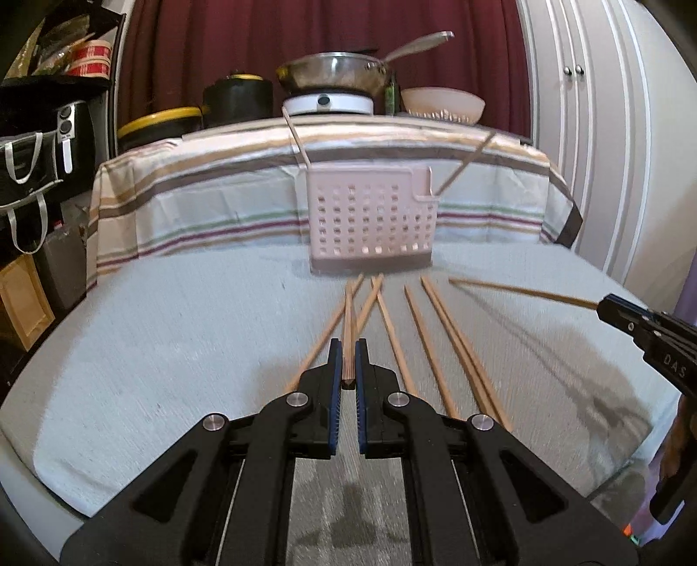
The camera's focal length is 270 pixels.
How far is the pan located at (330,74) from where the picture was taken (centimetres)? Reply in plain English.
Along the camera's viewing axis, the pan located at (330,74) is 50.0 cm out.

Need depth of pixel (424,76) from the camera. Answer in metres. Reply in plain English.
The distance between the lens and pixel (424,76) is 0.827 m.

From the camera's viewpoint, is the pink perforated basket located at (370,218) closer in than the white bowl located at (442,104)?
yes

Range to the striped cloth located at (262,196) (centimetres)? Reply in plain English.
The camera sees the striped cloth located at (262,196) at a depth of 51.7 cm.

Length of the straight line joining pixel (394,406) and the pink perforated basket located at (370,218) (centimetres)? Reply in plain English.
distance from pixel (394,406) to the pink perforated basket located at (370,218) is roughly 29.9 cm

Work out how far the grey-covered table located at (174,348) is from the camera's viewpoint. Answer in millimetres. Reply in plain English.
The camera sees the grey-covered table located at (174,348) at a depth of 227 mm.

